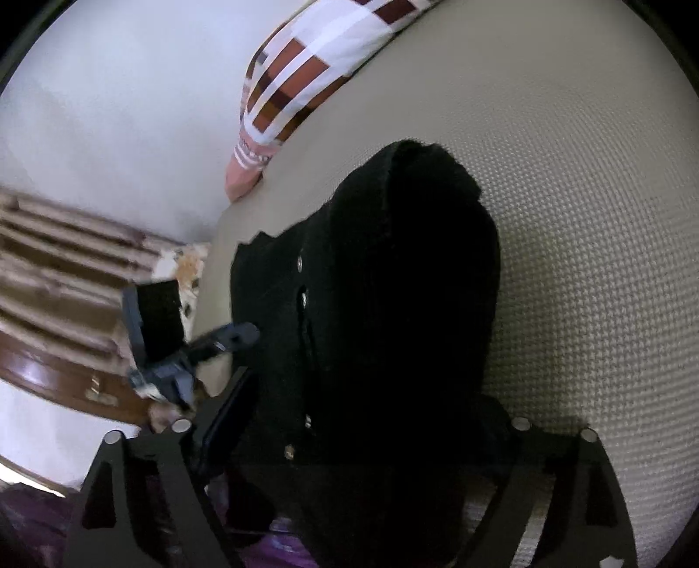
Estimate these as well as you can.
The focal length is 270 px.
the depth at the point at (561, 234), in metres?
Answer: 0.074 metres
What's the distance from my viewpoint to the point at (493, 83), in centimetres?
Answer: 10.7 centimetres
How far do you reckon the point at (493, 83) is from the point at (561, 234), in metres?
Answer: 0.109 metres
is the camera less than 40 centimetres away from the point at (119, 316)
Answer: no
